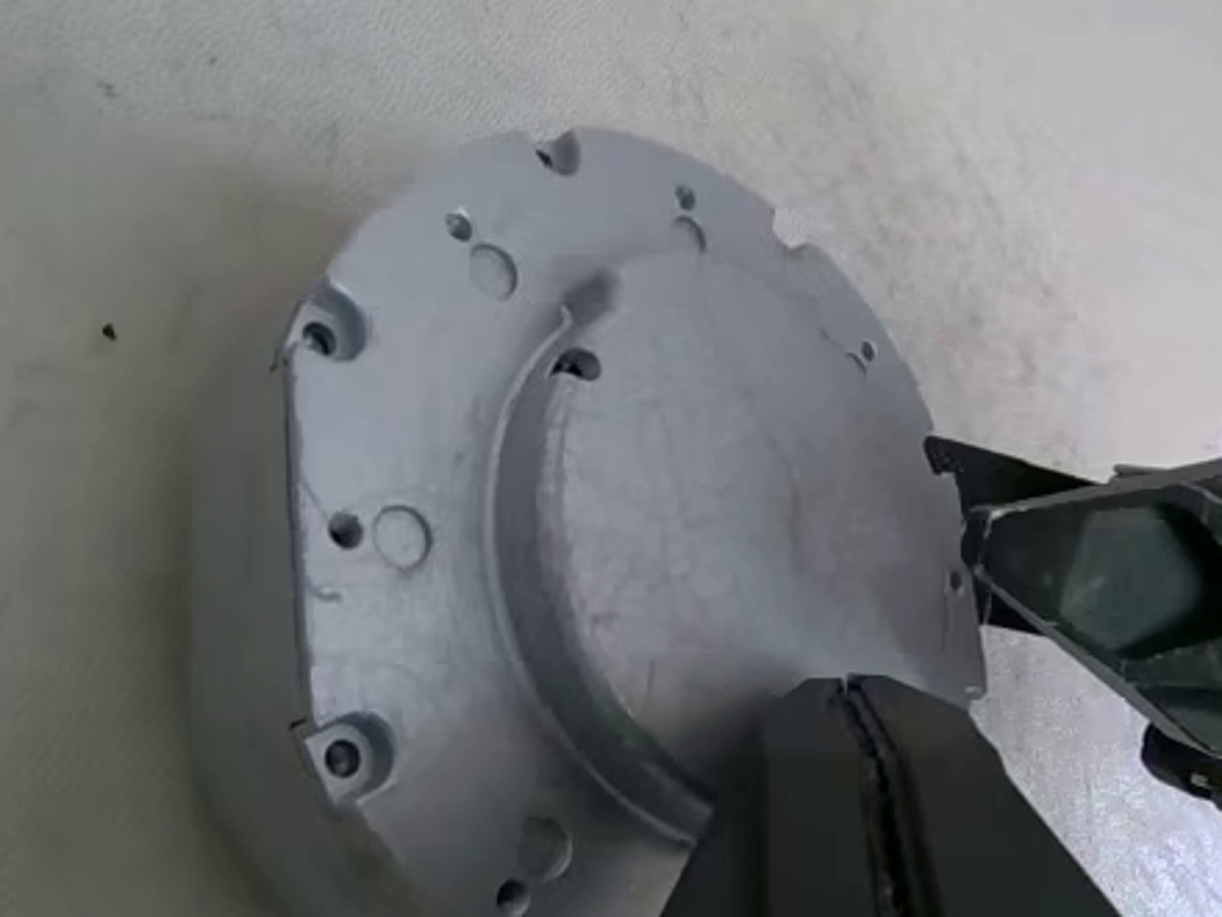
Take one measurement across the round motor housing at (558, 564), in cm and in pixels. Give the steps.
True span ≈ 9.5 cm
Endpoints: (243, 857), (854, 289)
Span in the image = √((854 − 243)² + (857 − 289)²) = 834 px
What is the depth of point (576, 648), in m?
0.09
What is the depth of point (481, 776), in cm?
9.1
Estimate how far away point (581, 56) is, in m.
0.17
